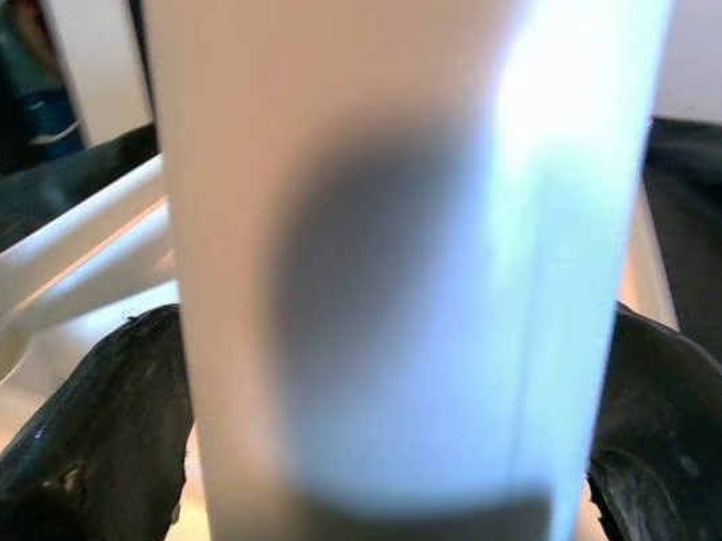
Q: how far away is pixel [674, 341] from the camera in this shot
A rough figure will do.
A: The camera sees pixel [674, 341] at a depth of 3 inches.
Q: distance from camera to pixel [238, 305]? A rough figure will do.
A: The camera is separated from pixel [238, 305] by 2 inches.
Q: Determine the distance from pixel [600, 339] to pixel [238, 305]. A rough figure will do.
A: Straight-line distance, pixel [600, 339] to pixel [238, 305]: 2 inches.
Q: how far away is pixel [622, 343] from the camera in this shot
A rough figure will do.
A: From the look of it, pixel [622, 343] is 3 inches from the camera.
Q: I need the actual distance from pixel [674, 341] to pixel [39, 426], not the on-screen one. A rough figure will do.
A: Between pixel [674, 341] and pixel [39, 426], the distance is 3 inches.
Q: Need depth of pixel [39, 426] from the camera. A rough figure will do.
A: In camera coordinates, pixel [39, 426] has a depth of 2 inches.
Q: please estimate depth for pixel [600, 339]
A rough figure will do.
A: Pixel [600, 339] is at a depth of 3 inches.
